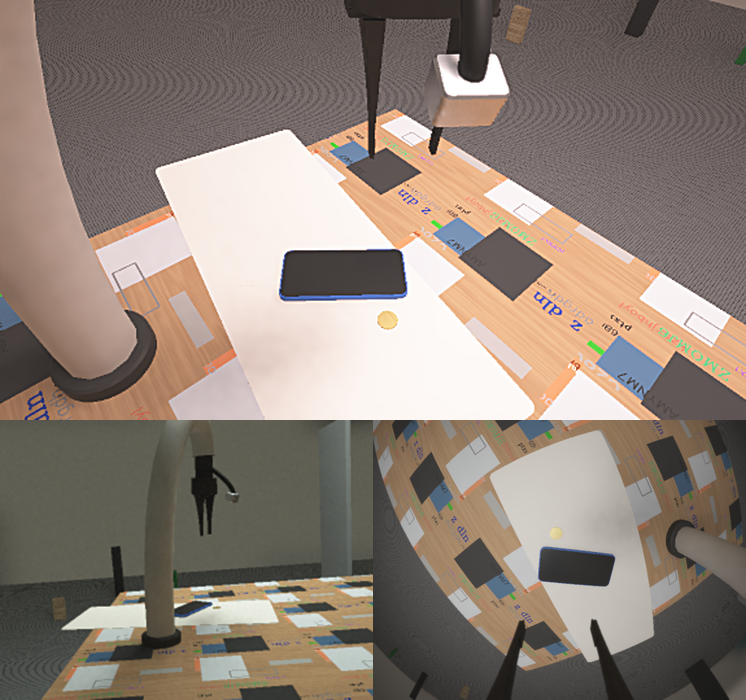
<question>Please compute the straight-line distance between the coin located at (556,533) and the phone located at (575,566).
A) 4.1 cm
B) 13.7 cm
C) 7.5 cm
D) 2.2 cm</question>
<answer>C)</answer>
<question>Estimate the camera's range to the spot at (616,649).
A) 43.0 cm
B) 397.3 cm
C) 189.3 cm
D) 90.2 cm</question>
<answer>A)</answer>
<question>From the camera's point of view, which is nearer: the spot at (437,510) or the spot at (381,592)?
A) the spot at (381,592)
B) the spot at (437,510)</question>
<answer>B)</answer>
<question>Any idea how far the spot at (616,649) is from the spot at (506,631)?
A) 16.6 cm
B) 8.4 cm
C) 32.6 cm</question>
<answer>C)</answer>
